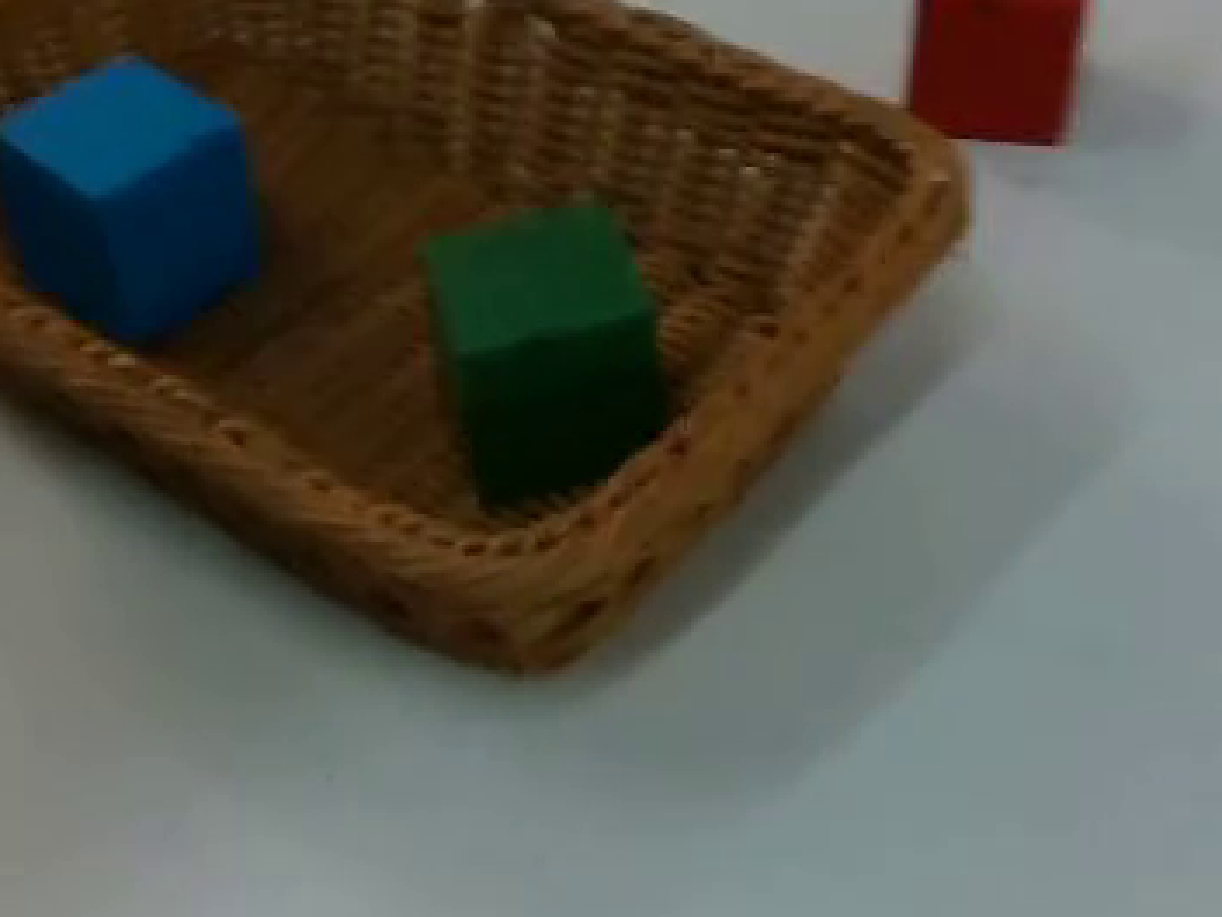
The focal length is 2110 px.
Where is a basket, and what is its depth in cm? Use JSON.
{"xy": [421, 85], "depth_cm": 62.9}
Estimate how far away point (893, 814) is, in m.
0.481
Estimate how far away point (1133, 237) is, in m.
0.612
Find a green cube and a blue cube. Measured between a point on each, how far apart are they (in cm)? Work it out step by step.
Green cube: at (543, 300), depth ≈ 50.7 cm
Blue cube: at (119, 171), depth ≈ 55.3 cm
Difference across the image ≈ 11.7 cm
Depth difference = 55.3 - 50.7 = 4.6 cm
Straight-line distance = sqrt(difference across the image^2 + depth difference^2) = sqrt(11.7^2 + 4.6^2) = 12.6 cm
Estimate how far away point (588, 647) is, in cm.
51.4
